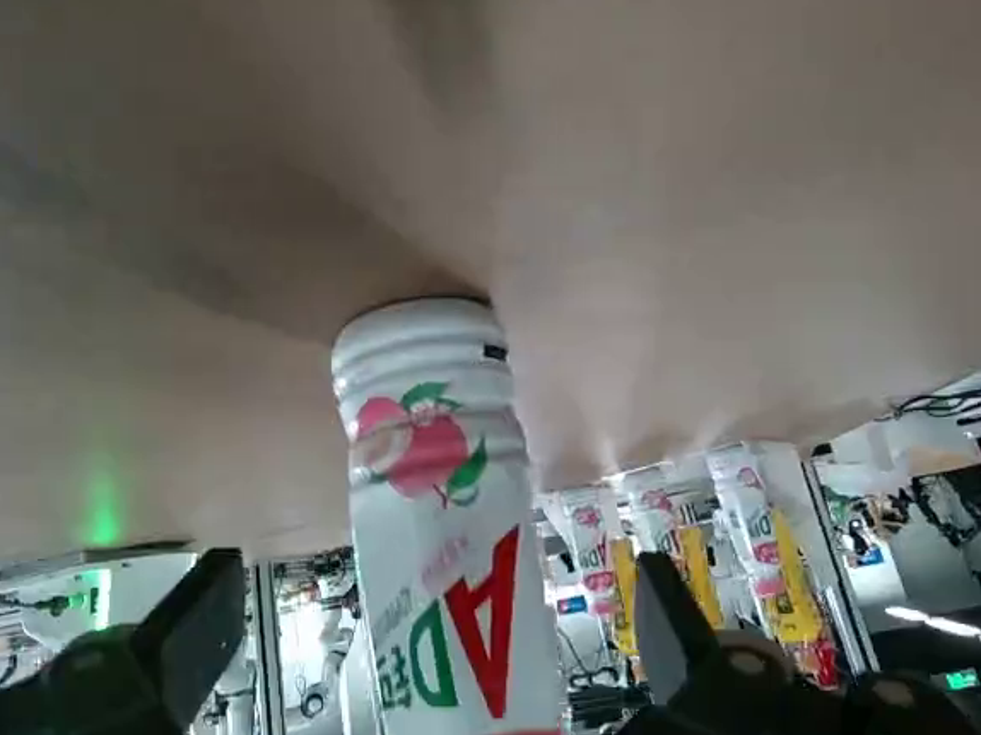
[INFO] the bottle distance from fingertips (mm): 43
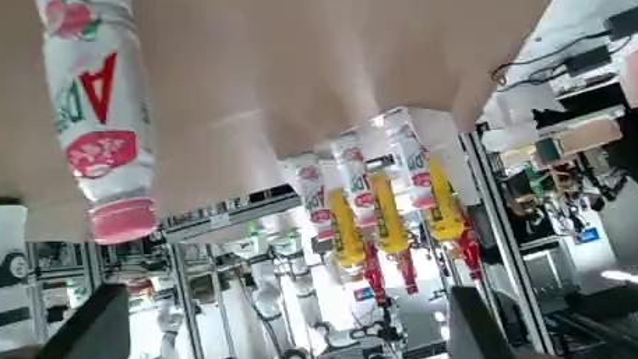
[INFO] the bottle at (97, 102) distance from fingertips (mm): 249
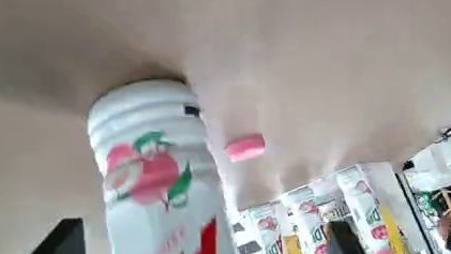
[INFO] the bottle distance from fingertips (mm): 45
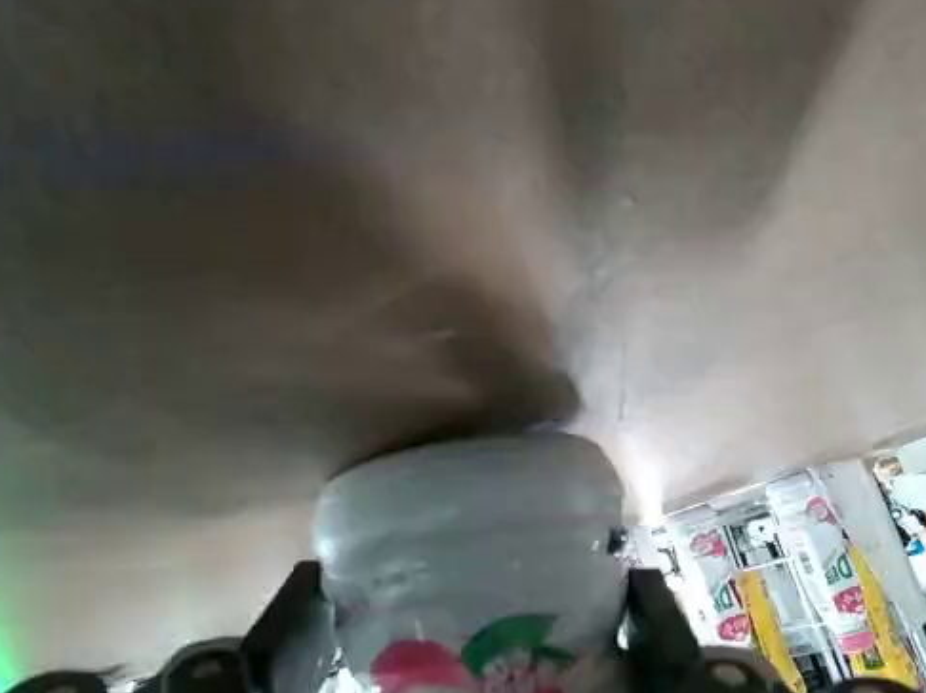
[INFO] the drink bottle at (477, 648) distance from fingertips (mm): 47
